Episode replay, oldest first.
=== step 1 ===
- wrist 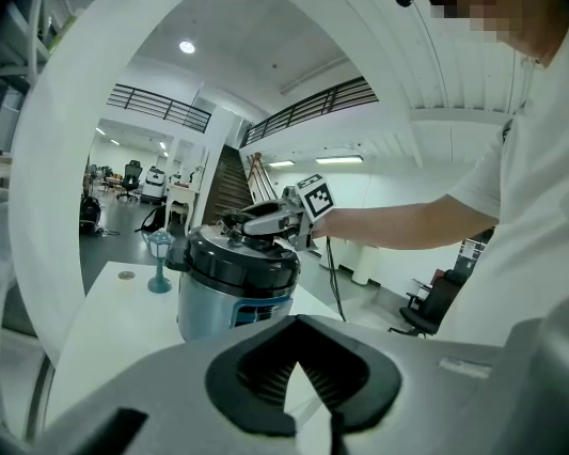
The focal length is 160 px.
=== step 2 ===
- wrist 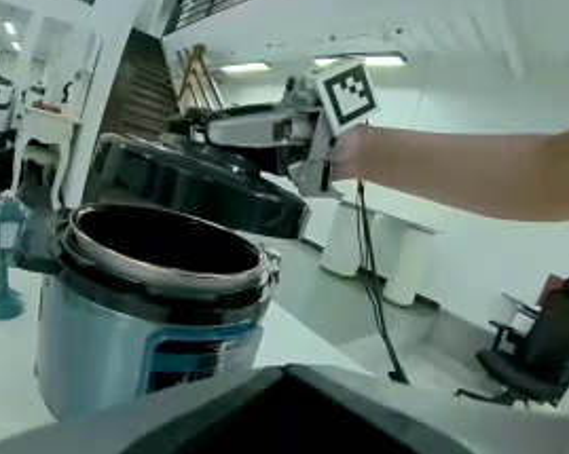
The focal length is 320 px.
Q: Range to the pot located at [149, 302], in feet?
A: Approximately 0.8 feet.
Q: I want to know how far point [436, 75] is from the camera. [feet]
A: Approximately 10.2 feet.
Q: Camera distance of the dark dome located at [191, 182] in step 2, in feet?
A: Approximately 0.8 feet.
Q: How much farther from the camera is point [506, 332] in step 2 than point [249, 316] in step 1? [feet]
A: 6.0 feet.
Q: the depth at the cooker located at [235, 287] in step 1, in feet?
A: Approximately 0.7 feet.
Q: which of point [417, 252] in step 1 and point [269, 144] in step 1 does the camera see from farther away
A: Point [269, 144] in step 1.
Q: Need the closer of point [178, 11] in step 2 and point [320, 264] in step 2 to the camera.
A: Point [320, 264] in step 2.
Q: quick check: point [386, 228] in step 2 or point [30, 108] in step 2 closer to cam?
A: Point [30, 108] in step 2.
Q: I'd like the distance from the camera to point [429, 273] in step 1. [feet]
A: Approximately 6.7 feet.
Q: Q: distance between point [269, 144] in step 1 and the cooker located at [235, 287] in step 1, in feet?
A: Approximately 15.5 feet.
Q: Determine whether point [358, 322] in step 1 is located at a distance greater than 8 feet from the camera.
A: No.
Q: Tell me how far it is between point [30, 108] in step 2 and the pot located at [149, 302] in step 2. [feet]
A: Approximately 8.9 feet.
